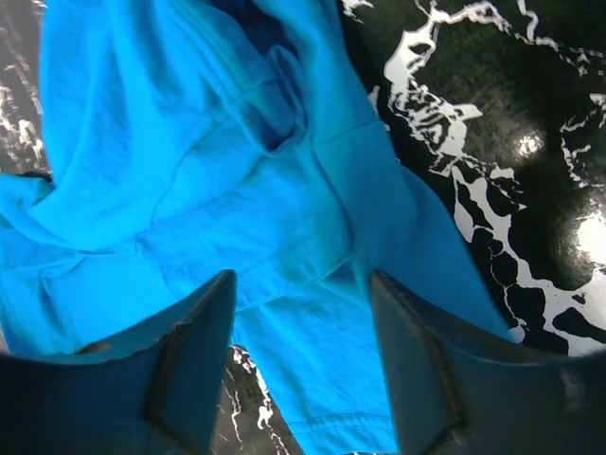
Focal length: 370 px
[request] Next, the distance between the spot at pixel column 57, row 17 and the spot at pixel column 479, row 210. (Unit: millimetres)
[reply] I'd say 224 mm.
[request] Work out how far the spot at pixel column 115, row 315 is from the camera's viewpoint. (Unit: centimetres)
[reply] Close to 32.2 cm.
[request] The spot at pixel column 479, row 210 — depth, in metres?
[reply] Somewhere near 0.142 m.
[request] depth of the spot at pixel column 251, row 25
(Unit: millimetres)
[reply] The camera is 160 mm from the spot at pixel column 251, row 25.
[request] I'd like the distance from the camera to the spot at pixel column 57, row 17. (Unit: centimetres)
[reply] The depth is 18.8 cm.
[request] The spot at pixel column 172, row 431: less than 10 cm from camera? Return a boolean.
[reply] True
